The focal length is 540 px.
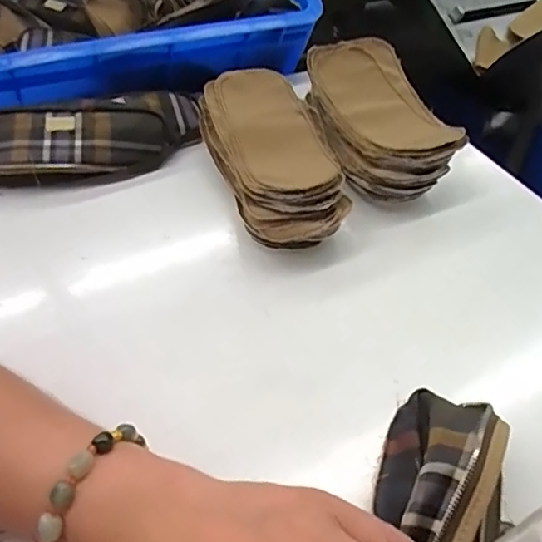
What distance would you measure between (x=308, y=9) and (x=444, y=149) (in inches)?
10.44

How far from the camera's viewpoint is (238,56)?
2.040 feet

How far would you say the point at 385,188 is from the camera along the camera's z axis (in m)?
0.469

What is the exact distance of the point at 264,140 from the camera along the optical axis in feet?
1.575

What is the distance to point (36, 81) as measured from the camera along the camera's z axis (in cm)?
52.2

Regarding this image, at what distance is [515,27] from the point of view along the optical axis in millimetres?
972

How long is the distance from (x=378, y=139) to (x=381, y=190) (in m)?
0.068

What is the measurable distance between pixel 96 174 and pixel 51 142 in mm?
46

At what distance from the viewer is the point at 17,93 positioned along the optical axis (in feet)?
1.705

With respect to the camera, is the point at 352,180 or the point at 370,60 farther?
the point at 370,60

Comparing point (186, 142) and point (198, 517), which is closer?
point (198, 517)

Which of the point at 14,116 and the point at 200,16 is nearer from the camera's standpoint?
the point at 14,116

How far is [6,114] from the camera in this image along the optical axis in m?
0.484

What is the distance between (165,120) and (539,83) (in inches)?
35.91

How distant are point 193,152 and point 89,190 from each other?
0.110 meters

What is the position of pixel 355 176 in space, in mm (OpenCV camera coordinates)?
(75, -84, 480)

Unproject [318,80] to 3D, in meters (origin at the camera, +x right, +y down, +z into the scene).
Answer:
(0.049, -0.195, 0.547)

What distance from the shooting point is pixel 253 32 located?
0.578 m

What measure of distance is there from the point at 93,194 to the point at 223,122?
0.134 m

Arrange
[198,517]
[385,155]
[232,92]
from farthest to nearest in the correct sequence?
[232,92]
[385,155]
[198,517]

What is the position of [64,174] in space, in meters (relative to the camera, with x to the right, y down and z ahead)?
(-0.185, -0.087, 0.480)

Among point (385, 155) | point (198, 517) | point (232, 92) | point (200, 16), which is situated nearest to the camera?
point (198, 517)

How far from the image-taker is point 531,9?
97.0 cm
